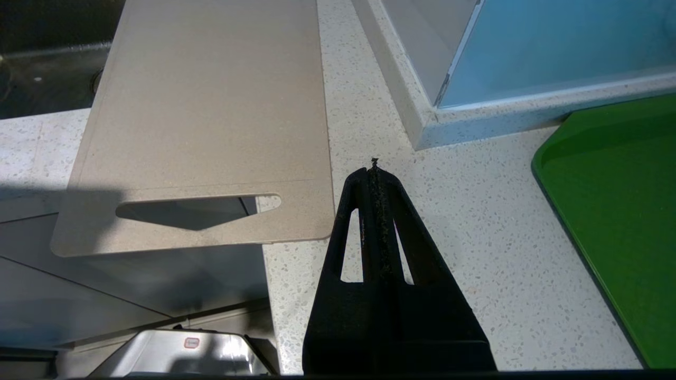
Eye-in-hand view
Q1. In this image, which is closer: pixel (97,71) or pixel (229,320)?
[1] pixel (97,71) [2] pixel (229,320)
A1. 1

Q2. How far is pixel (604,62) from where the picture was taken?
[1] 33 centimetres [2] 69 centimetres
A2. 1

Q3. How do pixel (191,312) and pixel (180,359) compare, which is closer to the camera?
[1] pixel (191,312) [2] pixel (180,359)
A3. 2

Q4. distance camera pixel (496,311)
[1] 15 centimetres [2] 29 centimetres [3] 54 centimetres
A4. 2

